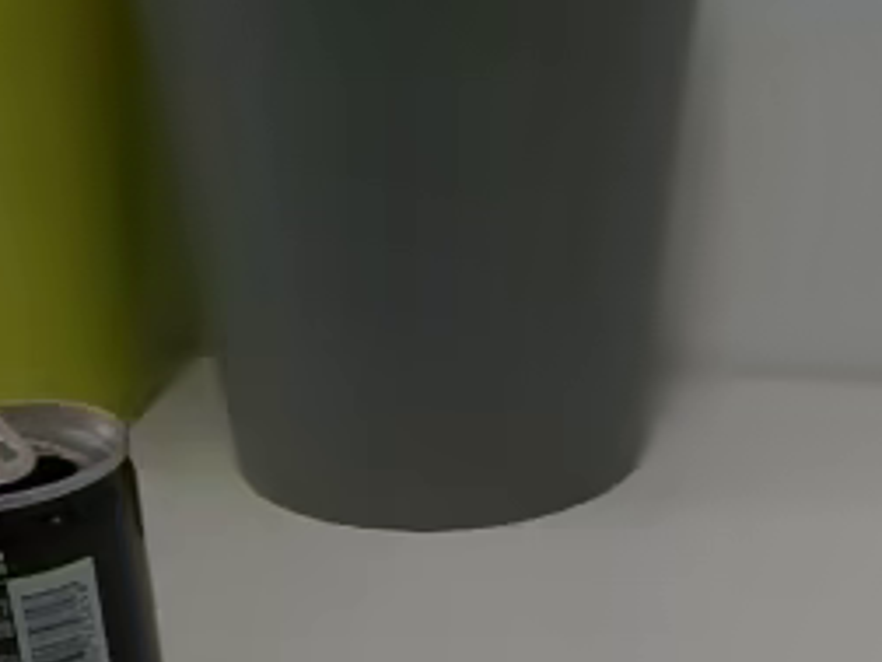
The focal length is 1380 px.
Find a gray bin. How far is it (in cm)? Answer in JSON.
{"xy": [425, 110], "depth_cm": 40.0}
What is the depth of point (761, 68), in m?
0.547
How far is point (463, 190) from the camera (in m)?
0.414
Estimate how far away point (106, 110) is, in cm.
50.8
